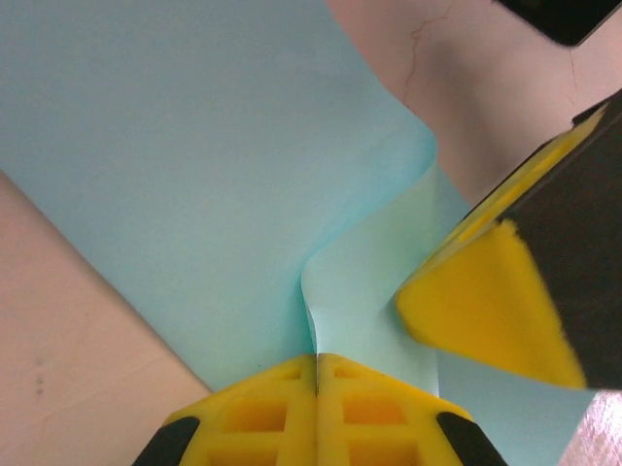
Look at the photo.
**Can the camera see the sheet right now? Return JSON.**
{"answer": true}

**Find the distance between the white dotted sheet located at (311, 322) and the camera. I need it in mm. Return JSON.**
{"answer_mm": null}

